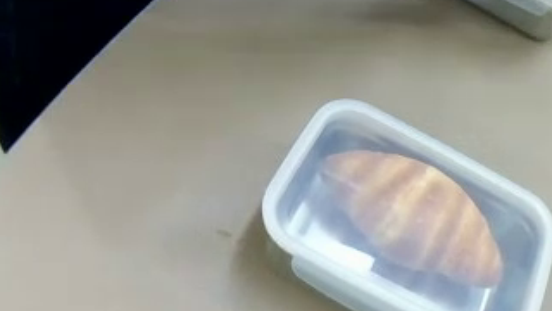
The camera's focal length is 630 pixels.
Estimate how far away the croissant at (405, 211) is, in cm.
44.2
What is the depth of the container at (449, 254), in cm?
41.2
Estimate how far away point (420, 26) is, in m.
0.591
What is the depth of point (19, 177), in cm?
39.4
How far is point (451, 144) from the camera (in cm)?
52.8
